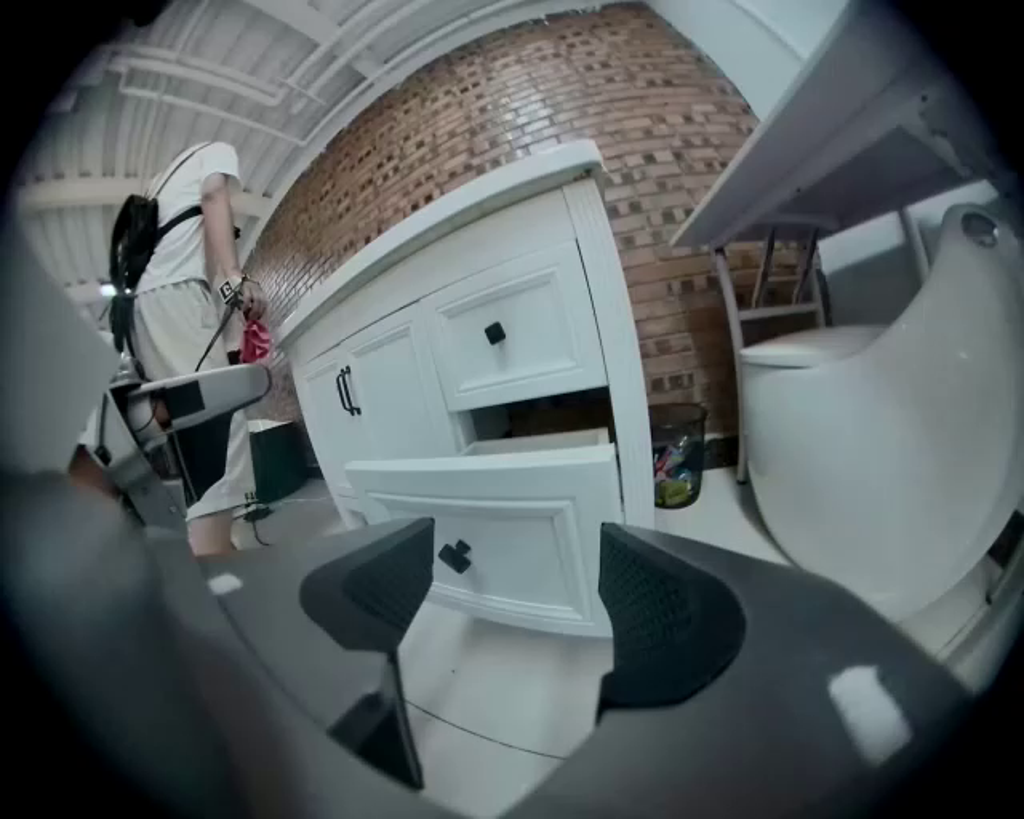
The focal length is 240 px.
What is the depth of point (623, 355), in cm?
31.6
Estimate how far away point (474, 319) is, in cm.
38.5
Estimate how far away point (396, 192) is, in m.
0.889
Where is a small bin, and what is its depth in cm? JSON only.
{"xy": [674, 485], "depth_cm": 55.3}
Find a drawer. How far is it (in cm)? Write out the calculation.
Location: (514, 331)
Edge pixels: (496, 265), (529, 397)
Apparent size = sqrt((529 - 496)^2 + (397 - 265)^2) = 136 px
Physical size ≈ 21.6 cm
Distance from the camera = focal length * physical size / apparent size = 240 * 21.6 / 136 = 38.1 cm
